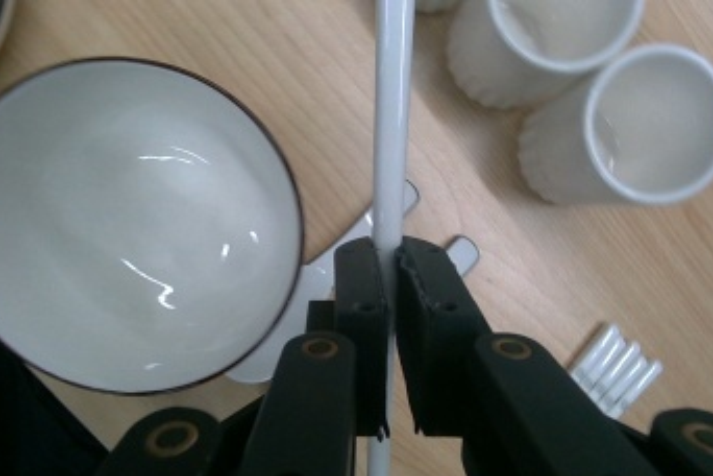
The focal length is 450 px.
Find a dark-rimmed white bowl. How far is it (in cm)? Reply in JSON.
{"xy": [119, 220], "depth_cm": 19.7}
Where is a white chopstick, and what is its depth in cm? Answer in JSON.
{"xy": [390, 115], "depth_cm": 9.1}
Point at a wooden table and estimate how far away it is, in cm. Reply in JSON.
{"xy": [217, 40], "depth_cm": 23.6}
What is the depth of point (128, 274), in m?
0.198
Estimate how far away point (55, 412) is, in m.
0.298
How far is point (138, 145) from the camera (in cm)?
19.0
